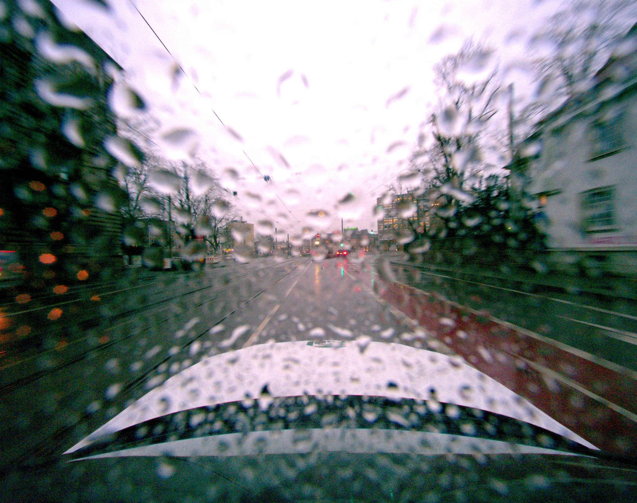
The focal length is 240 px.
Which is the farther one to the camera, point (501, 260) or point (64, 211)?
point (501, 260)

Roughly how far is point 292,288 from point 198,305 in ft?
12.1

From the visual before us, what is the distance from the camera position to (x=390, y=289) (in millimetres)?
9011

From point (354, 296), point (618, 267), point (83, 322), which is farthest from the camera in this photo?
point (618, 267)

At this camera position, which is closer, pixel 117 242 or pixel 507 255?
pixel 507 255

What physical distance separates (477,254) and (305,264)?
24123 millimetres

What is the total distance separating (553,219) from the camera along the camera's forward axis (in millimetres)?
12835

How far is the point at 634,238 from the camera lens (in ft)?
31.4

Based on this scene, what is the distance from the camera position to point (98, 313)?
642 cm

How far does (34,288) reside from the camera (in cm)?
1144

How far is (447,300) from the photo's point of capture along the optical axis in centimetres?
696

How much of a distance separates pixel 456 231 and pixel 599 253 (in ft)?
37.2

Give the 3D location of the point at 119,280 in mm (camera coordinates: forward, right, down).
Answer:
(14955, -12758, 1902)

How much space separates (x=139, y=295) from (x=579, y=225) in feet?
65.2

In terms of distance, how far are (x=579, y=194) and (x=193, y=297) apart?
58.2ft

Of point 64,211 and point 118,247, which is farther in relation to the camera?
point 118,247

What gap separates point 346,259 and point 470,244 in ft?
66.4

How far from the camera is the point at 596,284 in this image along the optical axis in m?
8.55

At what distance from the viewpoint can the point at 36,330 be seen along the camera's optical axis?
5.02 m

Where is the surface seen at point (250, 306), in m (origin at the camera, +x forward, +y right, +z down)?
(6.75, -2.07, 1.58)

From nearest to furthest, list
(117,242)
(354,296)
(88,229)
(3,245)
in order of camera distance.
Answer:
(354,296) < (3,245) < (88,229) < (117,242)

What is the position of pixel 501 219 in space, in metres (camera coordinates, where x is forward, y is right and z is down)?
(19.73, 14.77, -2.53)

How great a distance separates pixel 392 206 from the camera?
22.9 meters
